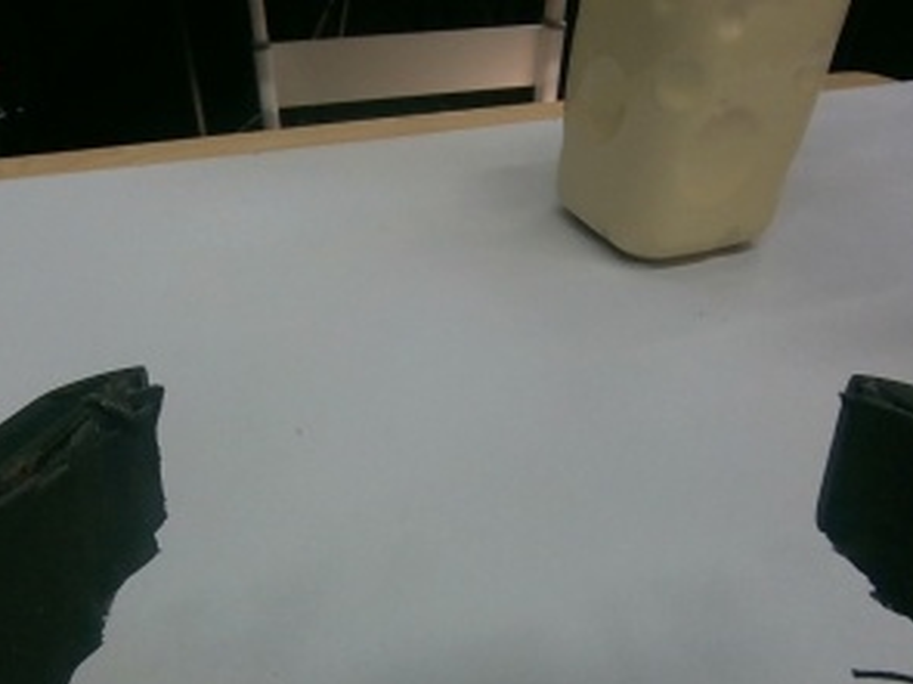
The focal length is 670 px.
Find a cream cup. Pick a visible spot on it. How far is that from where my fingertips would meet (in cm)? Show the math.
Where the fingertips would meet: at (484, 416), depth ≈ 11.4 cm
Cream cup: at (685, 125), depth ≈ 25.6 cm
Forward = object depth - fingertip depth = 25.6 - 11.4 = 14.2 cm
Right of the fingertips ≈ 8.9 cm
Down from the fingertips ≈ -10.2 cm
Straight-line distance = sqrt(forward^2 + right^2 + down^2) = sqrt(14.2^2 + 8.9^2 + (-10.2)^2) = 19.6 cm
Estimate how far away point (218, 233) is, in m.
0.32
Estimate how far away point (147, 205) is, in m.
0.34
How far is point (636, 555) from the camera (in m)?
0.18
